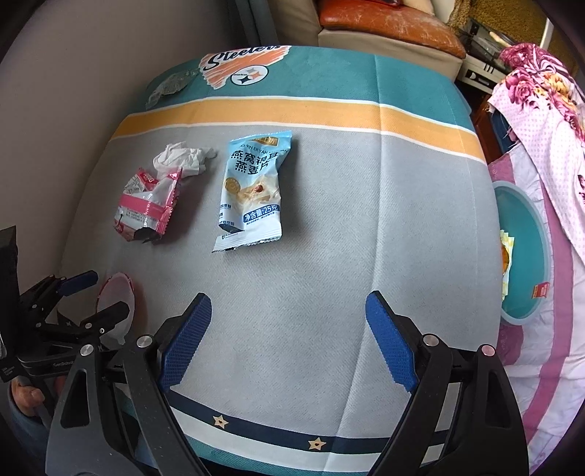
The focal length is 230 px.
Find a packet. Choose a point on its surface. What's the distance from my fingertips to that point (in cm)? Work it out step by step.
Where the fingertips would meet: pixel (290, 298), depth ≈ 12.9 cm
Packet: pixel (251, 190), depth ≈ 18.4 cm
Forward = object depth - fingertip depth = 18.4 - 12.9 = 5.5 cm
Right of the fingertips ≈ -3.3 cm
Down from the fingertips ≈ -7.4 cm
Distance = sqrt(forward^2 + right^2 + down^2) = sqrt(5.5^2 + (-3.3)^2 + (-7.4)^2) = 9.8 cm
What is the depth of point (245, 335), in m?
0.175
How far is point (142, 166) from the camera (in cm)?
24.9
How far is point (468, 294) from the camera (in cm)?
15.9
